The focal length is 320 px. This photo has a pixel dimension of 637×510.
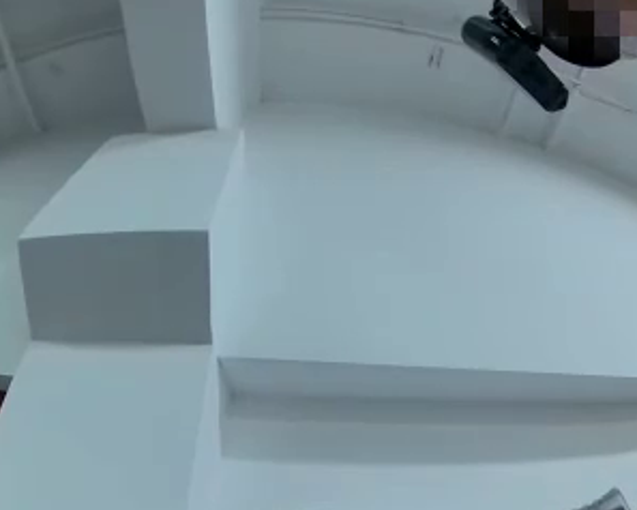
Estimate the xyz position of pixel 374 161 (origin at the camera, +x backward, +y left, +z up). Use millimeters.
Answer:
(-1287, -212, 359)

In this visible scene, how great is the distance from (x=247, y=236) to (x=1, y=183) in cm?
142.4

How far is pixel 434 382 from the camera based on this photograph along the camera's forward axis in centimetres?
62.9

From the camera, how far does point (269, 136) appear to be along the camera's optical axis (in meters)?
1.406

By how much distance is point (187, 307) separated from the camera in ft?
1.762

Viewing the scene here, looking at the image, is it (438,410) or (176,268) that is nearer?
(176,268)

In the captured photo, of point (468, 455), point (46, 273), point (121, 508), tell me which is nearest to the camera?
point (121, 508)

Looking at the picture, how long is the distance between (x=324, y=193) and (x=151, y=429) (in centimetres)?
83.7

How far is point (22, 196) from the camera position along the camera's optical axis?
1.087 metres

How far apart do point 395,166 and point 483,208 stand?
35.9 centimetres

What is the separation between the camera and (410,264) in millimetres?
824

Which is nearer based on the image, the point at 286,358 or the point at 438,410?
the point at 286,358

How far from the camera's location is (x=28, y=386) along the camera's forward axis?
42.8 centimetres

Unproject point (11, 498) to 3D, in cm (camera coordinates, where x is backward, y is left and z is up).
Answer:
(-27.2, 48.2, -34.5)

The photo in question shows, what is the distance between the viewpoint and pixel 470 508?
51.1 cm

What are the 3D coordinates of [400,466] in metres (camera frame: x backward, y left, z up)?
(-0.573, -0.185, -0.426)

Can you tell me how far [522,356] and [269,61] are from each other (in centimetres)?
178.0

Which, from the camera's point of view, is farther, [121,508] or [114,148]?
[114,148]

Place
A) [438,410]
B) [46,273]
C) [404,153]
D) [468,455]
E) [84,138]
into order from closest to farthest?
[46,273] < [468,455] < [438,410] < [404,153] < [84,138]

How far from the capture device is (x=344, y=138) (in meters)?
1.450

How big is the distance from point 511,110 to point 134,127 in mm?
2020

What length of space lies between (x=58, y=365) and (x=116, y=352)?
125 millimetres

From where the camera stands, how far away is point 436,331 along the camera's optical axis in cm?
66.5
